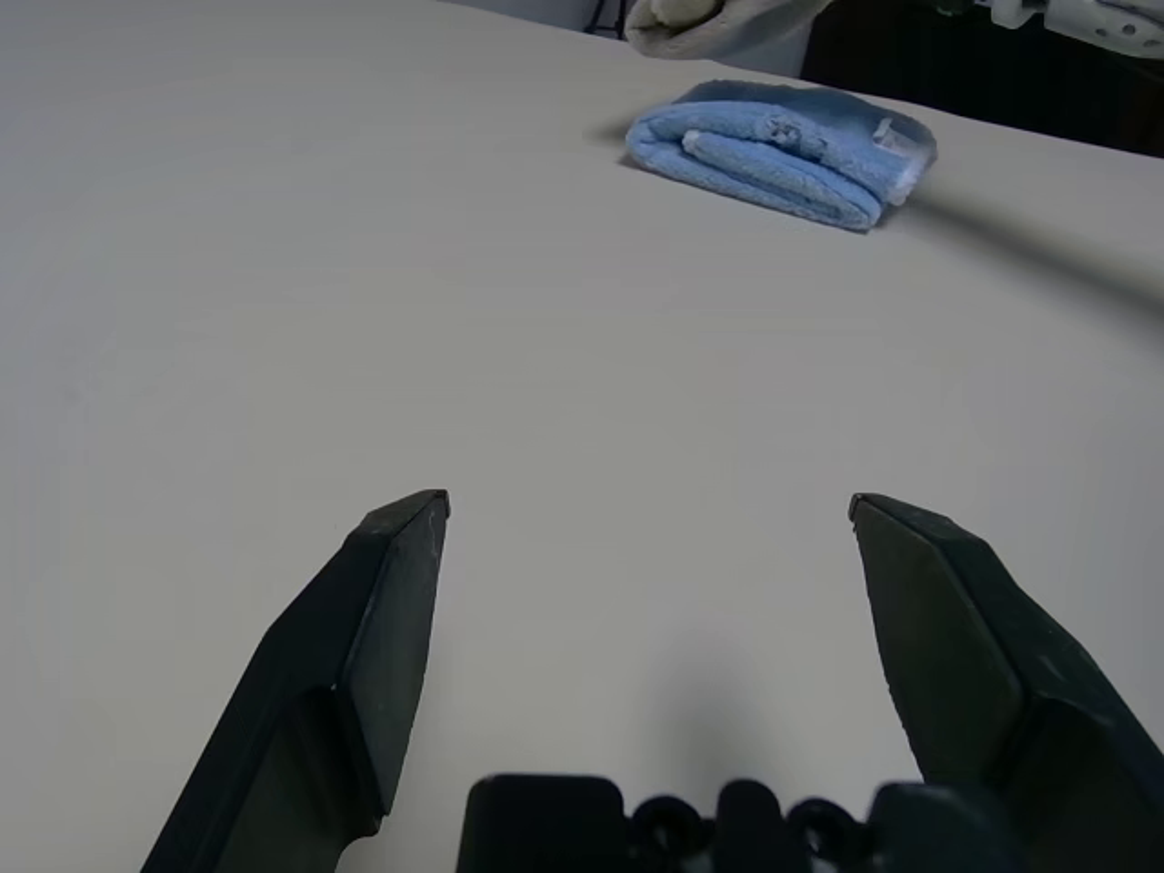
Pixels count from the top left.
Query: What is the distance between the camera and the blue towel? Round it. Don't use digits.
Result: eighteen inches
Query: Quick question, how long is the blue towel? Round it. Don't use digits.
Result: seven inches
